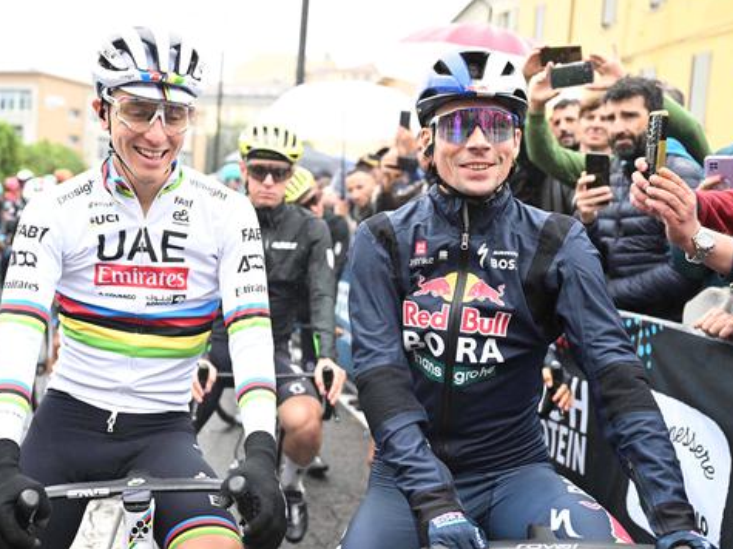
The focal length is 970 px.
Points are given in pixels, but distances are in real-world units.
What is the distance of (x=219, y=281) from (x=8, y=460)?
105 cm

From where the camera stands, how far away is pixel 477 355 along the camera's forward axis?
3.16 metres

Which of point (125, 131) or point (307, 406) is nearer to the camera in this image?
point (125, 131)

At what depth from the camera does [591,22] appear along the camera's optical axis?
108 ft

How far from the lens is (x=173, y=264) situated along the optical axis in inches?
132

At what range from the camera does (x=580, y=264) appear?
3132mm

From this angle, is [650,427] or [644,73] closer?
[650,427]

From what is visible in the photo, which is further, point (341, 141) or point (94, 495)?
point (341, 141)

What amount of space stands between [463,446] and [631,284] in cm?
251

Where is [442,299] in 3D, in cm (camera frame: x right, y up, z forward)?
(25, -8, 319)

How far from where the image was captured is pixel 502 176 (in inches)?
127

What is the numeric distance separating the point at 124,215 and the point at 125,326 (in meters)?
0.39

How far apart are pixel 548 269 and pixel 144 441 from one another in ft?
4.92

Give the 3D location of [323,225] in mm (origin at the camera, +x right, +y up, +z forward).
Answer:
(-281, 315, 6253)

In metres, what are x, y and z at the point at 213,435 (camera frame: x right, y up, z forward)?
(-1.33, -1.40, 8.32)

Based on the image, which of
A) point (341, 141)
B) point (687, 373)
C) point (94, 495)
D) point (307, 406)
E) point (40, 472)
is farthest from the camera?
point (341, 141)

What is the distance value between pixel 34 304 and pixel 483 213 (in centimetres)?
150

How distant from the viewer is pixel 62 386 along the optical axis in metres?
3.39

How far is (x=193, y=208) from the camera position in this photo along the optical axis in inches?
135

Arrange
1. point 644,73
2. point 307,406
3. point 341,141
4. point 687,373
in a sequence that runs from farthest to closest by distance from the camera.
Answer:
1. point 644,73
2. point 341,141
3. point 307,406
4. point 687,373

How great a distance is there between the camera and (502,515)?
10.1ft

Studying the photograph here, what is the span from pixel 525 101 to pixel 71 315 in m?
1.72

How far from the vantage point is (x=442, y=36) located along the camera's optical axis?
11.1 m
